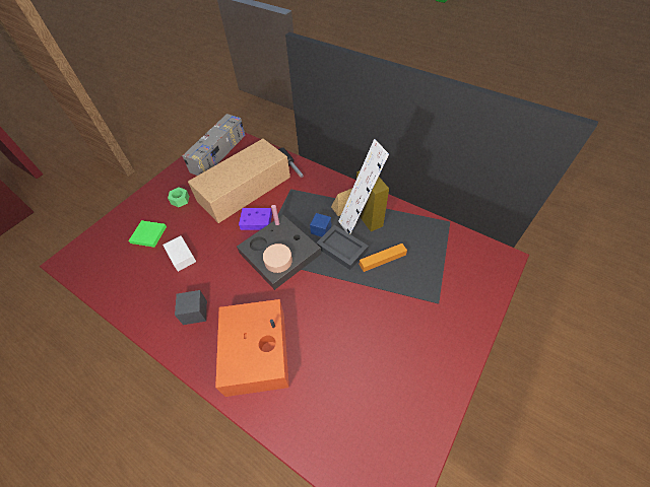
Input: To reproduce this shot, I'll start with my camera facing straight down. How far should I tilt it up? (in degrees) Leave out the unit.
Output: 36
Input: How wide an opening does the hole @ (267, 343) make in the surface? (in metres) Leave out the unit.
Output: 0.028
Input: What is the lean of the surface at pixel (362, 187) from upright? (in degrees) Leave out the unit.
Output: 21
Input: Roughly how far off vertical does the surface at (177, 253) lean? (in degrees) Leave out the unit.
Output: 90
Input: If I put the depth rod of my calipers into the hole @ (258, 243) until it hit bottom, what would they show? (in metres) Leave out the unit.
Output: 0.010
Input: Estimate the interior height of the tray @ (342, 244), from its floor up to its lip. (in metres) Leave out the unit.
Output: 0.008
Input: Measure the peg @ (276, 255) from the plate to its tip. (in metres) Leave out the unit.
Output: 0.020
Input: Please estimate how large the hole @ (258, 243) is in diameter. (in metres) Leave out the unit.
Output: 0.035
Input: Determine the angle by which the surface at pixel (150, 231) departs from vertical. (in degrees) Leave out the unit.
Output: 90
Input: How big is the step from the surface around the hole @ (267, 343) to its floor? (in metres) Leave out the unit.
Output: 0.028
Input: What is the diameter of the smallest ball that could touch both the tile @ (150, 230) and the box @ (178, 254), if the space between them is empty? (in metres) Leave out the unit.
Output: 0.031
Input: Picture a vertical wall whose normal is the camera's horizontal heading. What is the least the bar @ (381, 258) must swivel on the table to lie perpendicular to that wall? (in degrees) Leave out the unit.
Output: 69
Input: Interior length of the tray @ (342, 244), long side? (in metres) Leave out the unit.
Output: 0.069
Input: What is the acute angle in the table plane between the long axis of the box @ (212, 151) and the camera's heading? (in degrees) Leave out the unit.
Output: 29
